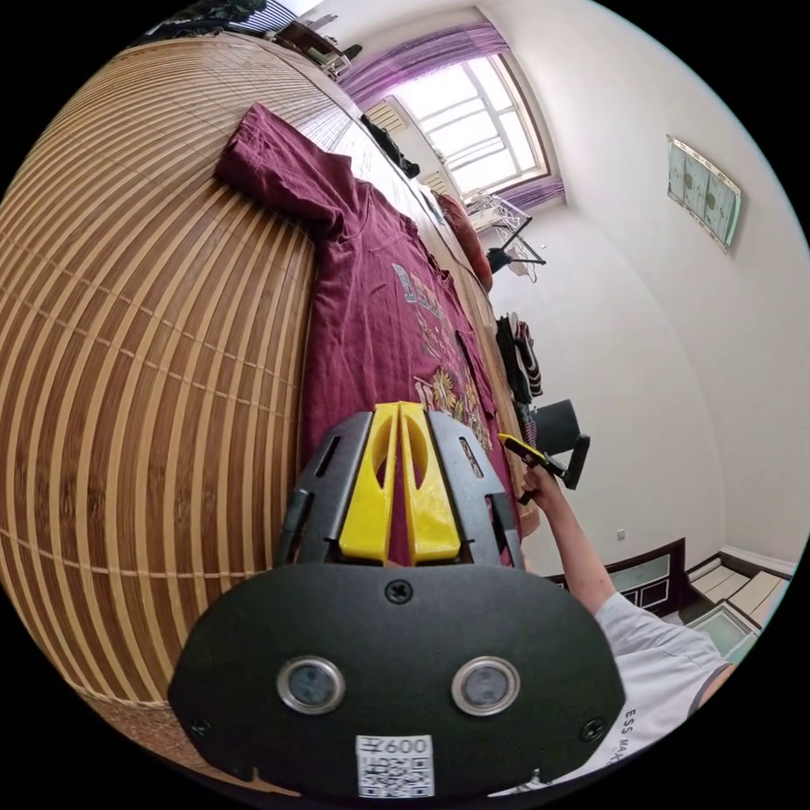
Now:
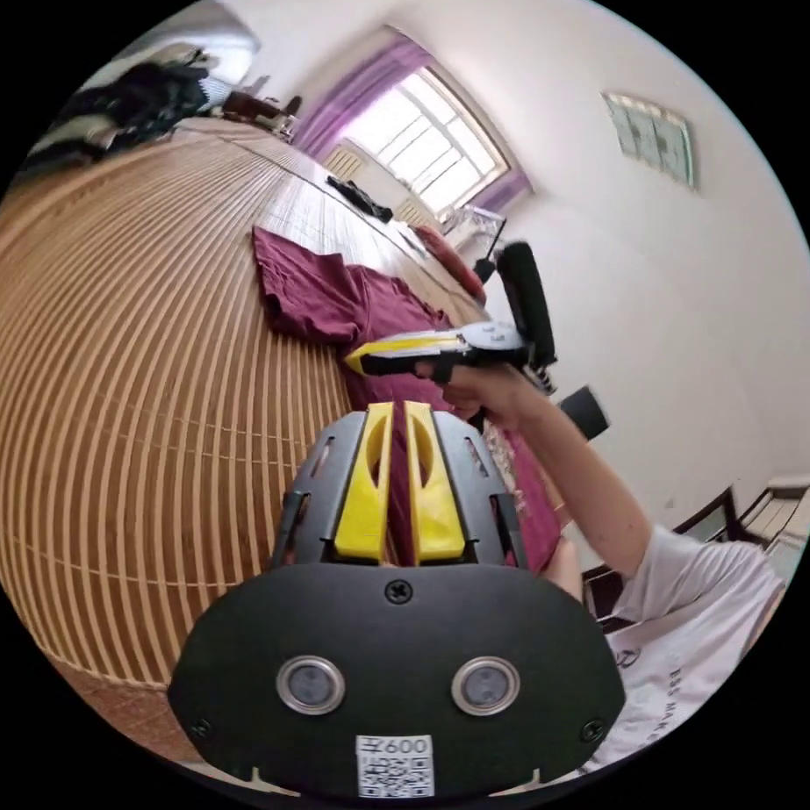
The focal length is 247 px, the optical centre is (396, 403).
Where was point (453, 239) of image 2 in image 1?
[473, 220]
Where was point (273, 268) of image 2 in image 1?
[257, 134]
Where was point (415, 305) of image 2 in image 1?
[420, 251]
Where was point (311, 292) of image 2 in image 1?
[297, 173]
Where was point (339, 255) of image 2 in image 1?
[348, 161]
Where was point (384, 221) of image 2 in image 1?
[408, 175]
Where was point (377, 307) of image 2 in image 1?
[376, 227]
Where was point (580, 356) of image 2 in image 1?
[567, 372]
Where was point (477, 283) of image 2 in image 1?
[487, 269]
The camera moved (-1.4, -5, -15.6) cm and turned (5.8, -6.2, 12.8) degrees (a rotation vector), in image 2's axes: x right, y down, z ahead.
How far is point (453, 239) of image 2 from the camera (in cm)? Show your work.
Same point in image 1: (473, 220)
Lens distortion: too large to triangulate
Estimated depth ≈ 395.4 cm
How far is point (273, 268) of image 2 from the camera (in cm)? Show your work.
Same point in image 1: (257, 134)
Lens distortion: too large to triangulate
Estimated depth ≈ 40.0 cm
